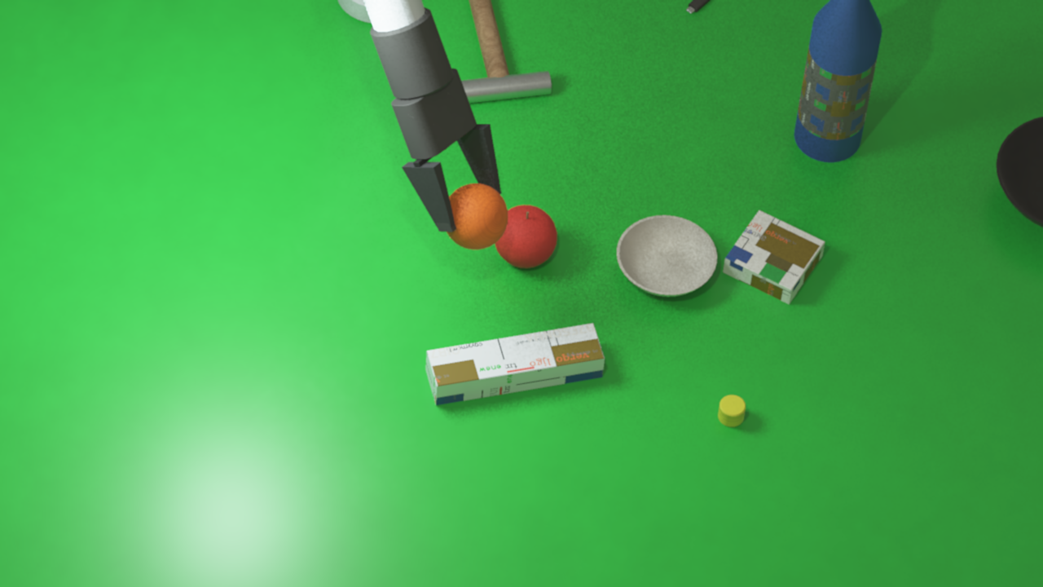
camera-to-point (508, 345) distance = 4.10 meters
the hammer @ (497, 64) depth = 4.35 meters
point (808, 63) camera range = 4.23 meters
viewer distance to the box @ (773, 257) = 4.20 meters
